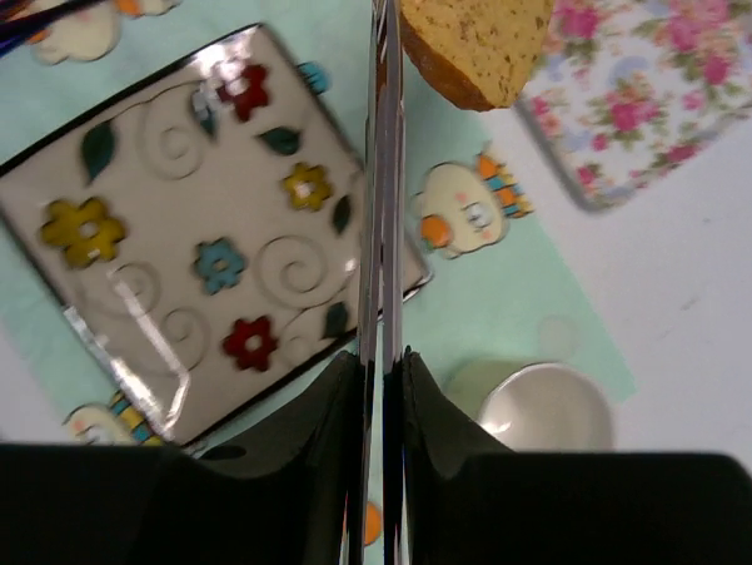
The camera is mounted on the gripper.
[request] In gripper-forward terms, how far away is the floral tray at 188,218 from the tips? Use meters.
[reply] Approximately 0.171 meters.
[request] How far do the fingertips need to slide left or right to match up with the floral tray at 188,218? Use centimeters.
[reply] Should be 13.8 centimeters left.
